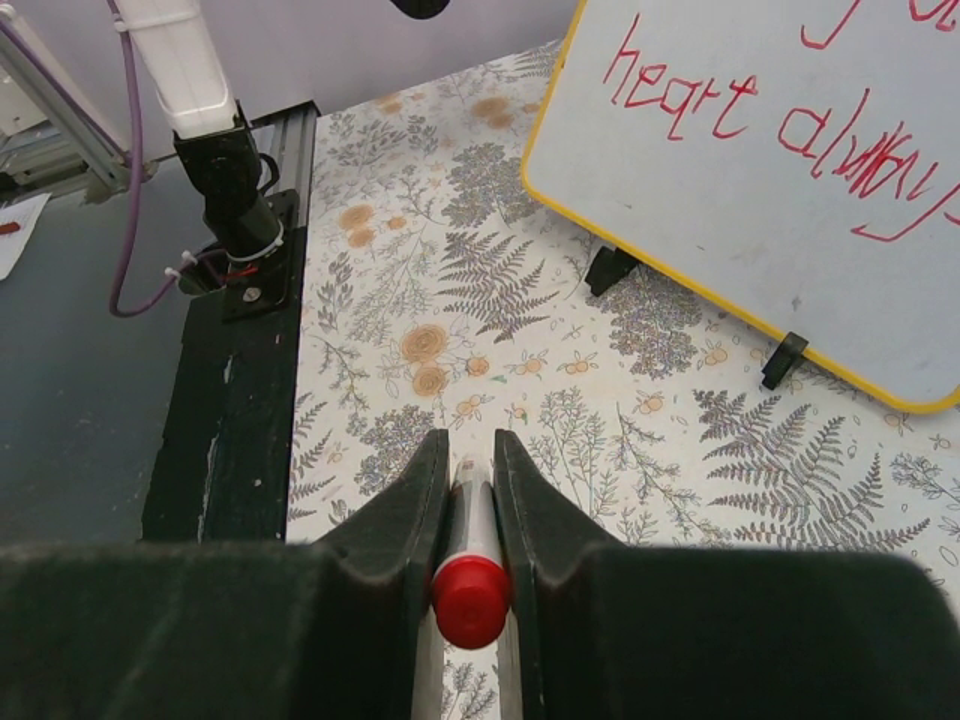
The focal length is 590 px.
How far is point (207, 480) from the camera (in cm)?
45.7
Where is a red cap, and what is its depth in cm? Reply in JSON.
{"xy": [471, 585], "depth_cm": 7.3}
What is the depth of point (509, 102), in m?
0.694
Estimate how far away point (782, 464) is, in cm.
35.3
